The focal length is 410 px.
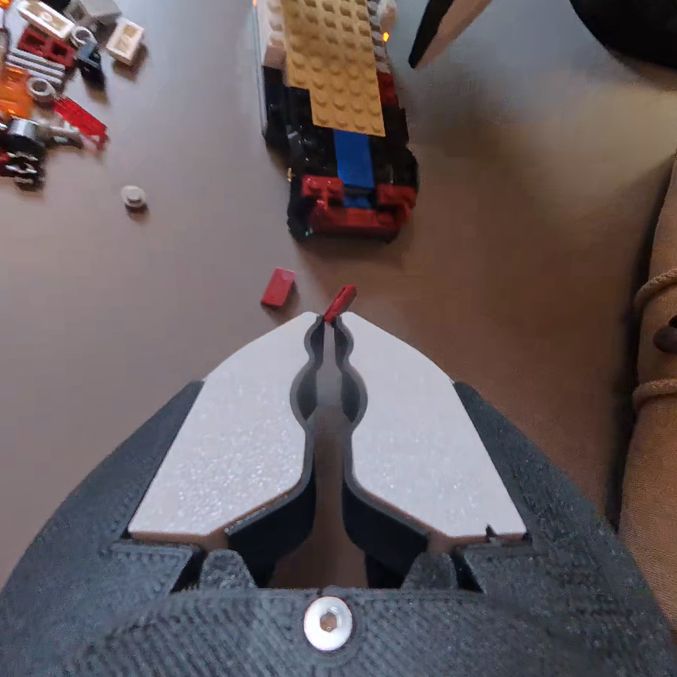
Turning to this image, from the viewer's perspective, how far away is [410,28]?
0.724 feet

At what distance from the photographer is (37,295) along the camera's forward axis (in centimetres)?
13.1

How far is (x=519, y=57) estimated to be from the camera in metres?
0.250

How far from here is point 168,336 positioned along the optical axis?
144 millimetres

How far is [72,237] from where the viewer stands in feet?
0.456

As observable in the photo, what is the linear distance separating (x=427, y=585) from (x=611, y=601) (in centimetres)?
2.5

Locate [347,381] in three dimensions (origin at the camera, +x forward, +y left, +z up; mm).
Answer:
(101, -2, -11)

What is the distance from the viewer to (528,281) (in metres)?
0.215

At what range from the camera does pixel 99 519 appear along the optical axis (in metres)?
0.064

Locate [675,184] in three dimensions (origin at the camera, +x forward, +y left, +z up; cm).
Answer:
(25.8, -20.7, 9.5)

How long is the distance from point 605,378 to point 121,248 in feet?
0.786

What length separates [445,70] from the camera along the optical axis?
8.83 inches

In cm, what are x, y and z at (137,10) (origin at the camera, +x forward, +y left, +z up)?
(16.5, 8.2, 13.2)

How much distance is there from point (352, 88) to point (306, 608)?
0.601 ft

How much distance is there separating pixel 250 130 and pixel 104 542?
6.45 inches

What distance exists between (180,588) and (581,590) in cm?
5.7

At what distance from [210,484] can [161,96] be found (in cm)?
15.9

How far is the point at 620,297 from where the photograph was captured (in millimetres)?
239
